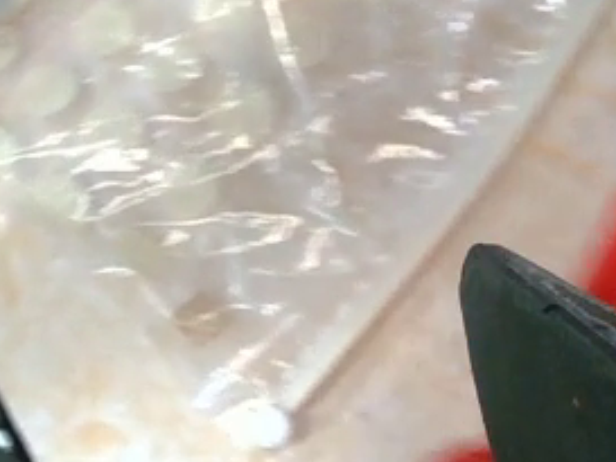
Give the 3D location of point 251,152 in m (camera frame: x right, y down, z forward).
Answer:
(-0.025, -0.035, 0.427)

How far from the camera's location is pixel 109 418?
419 millimetres

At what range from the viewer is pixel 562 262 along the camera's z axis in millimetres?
399

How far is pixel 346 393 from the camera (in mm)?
405

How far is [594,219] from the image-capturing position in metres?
0.40

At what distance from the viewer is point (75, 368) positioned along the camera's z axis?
0.42 metres

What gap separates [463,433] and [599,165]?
119 millimetres

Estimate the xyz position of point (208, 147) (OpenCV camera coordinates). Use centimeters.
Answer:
(-4.5, -3.7, 43.0)

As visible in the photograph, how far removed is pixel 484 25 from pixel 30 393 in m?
0.25

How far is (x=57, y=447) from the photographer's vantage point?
0.42 meters

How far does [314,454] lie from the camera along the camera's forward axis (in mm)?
404

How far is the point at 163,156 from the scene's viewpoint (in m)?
0.43

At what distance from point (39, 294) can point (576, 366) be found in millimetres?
354

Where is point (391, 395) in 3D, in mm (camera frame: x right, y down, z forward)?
(32, 64, 402)

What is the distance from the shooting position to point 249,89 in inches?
17.02

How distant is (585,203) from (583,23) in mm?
76

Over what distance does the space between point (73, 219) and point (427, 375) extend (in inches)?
6.62

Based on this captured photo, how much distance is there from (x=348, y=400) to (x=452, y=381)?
0.136ft
